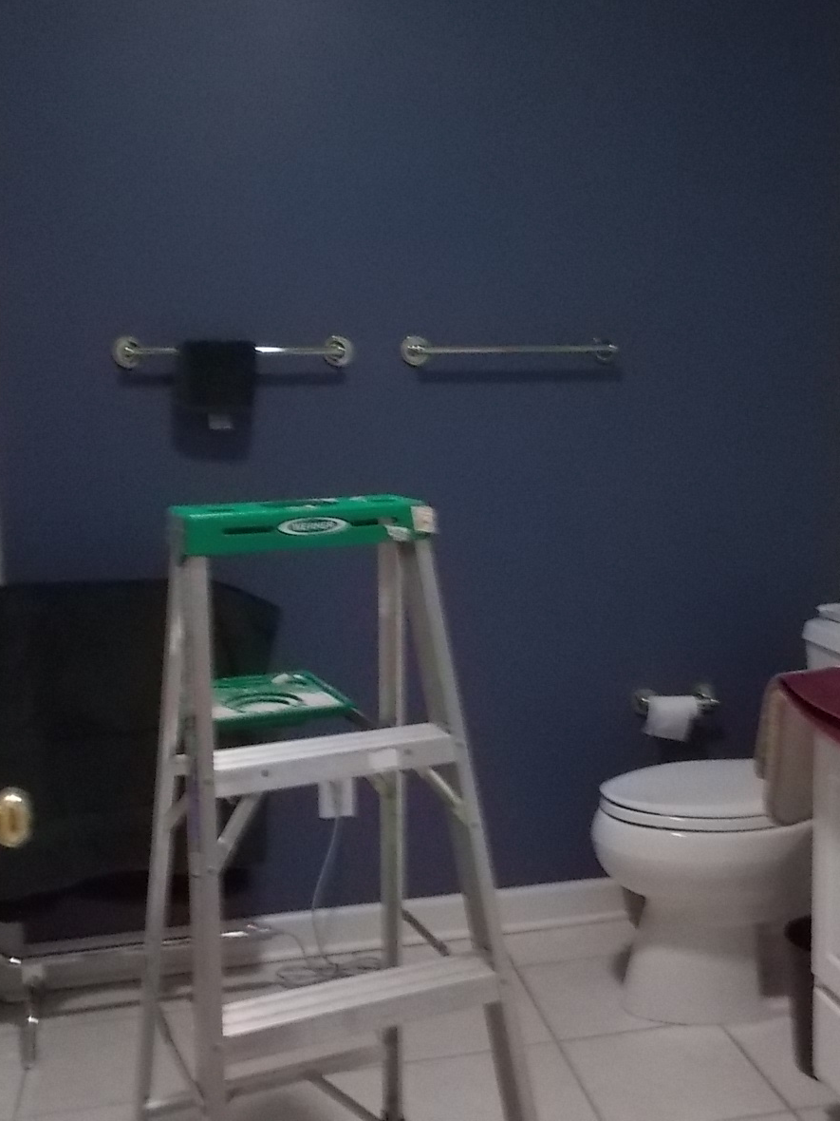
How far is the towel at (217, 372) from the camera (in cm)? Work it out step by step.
Edge pixels: (178, 377), (257, 377)
Actual size: about 16.7 cm
Size in pixels = 257 - 178 = 79 px
Focal length: about 1270 px
Depth = focal length * actual size / size in pixels = 1270 * 16.7 / 79 = 268.5 cm
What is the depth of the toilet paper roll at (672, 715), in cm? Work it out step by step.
Edge pixels: (646, 714), (701, 714)
Actual size: about 13.2 cm
Size in pixels = 701 - 646 = 55 px
Depth = focal length * actual size / size in pixels = 1270 * 13.2 / 55 = 304.8 cm
